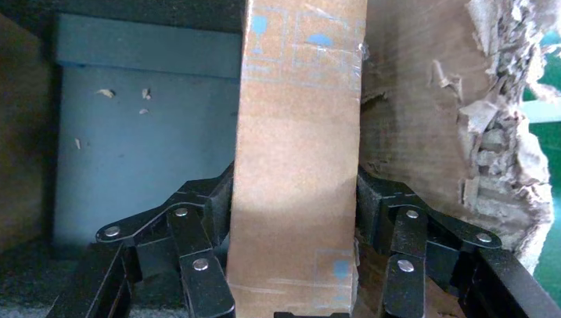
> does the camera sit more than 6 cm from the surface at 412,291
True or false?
true
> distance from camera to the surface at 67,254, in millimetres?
310 mm
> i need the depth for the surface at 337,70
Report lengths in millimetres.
144 mm
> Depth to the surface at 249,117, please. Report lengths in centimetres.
13.9 cm
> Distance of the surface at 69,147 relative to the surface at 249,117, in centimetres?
24.3 cm
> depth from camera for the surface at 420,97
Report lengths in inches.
5.9 in
